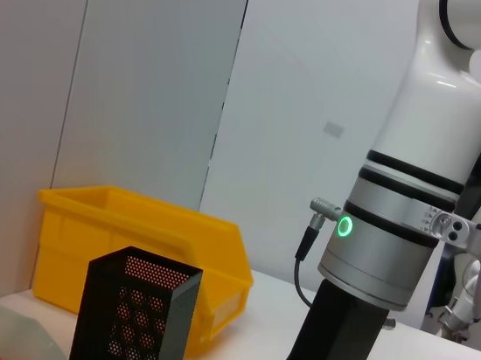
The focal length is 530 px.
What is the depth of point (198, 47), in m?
0.825
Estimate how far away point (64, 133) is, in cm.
60.1
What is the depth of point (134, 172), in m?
0.754
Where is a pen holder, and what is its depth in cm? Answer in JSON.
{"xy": [140, 296], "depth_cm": 39.6}
